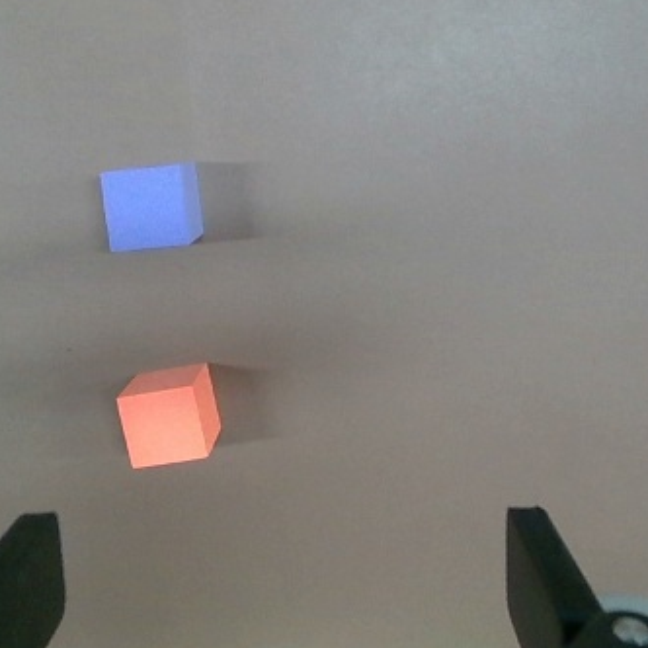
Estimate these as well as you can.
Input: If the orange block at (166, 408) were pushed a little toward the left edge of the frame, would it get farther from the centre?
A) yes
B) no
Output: A
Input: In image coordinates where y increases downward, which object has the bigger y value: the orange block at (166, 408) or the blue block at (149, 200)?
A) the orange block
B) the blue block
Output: A
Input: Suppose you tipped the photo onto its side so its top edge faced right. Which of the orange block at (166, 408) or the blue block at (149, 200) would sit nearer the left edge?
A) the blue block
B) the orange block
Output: B
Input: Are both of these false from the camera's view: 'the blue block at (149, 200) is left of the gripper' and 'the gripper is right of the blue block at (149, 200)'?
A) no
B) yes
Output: A
